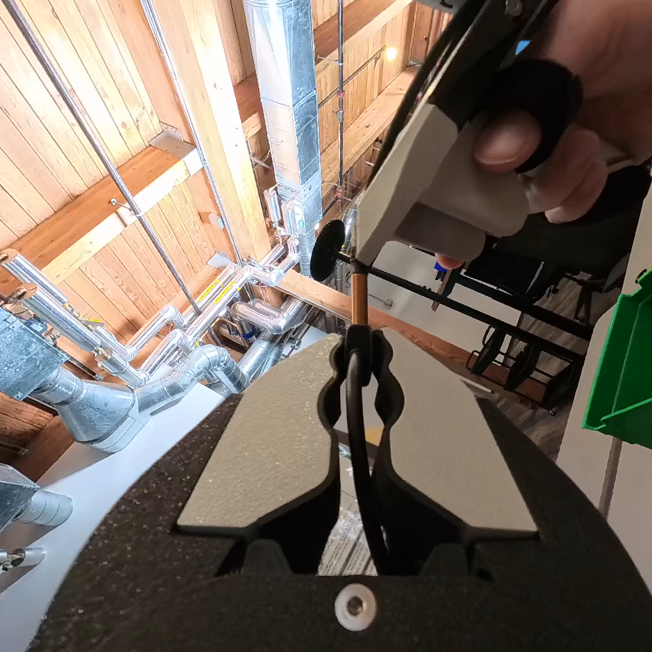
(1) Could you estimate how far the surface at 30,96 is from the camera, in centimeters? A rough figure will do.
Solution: 215 cm
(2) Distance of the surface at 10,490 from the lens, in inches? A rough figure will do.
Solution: 82 in
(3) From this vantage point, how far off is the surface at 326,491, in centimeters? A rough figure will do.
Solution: 7 cm
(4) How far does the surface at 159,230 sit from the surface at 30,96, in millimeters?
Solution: 1113 mm
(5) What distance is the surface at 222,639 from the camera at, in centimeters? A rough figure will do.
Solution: 4 cm
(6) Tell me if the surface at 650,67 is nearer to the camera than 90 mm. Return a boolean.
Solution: false
